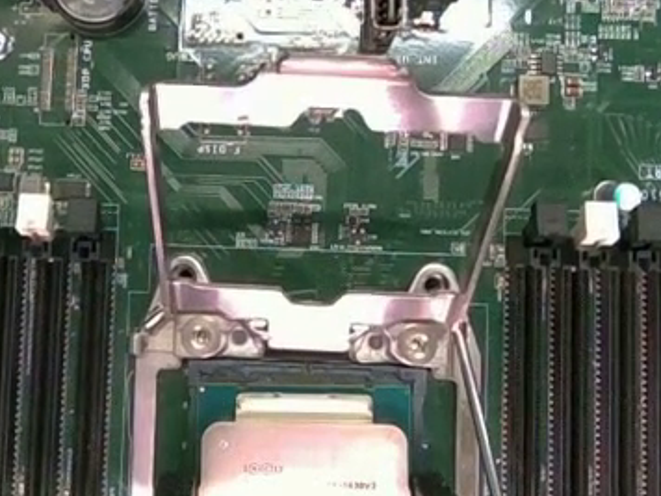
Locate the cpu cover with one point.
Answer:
(457, 114)

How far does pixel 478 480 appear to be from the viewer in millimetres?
167

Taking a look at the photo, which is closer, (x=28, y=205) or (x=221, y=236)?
(x=28, y=205)

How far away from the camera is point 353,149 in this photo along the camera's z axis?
0.17 metres

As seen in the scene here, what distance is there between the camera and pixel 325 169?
0.546 feet

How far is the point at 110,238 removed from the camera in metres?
0.16

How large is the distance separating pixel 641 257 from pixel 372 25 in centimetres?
7.3

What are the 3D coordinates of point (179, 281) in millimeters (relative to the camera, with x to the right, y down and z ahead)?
(-32, 7, 152)

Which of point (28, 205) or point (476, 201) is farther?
point (476, 201)

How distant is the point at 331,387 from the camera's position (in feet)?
0.52

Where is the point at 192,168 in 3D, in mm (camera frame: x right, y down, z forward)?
(-31, -18, 164)

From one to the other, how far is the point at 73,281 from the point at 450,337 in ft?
0.27

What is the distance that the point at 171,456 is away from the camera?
6.39 inches

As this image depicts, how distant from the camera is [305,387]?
0.516 feet

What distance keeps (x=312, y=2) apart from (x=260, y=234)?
0.06 meters

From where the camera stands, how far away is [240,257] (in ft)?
0.54
